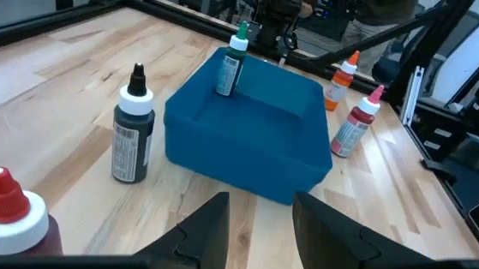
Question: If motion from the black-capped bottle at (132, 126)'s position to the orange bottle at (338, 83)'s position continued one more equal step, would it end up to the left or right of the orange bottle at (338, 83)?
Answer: Right

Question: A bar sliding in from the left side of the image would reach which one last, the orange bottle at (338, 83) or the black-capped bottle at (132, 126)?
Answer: The orange bottle

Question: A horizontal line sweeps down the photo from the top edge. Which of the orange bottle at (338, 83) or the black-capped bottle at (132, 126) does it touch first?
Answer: The orange bottle

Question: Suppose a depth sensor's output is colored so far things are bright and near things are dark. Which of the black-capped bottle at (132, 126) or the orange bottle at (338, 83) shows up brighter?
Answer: The orange bottle

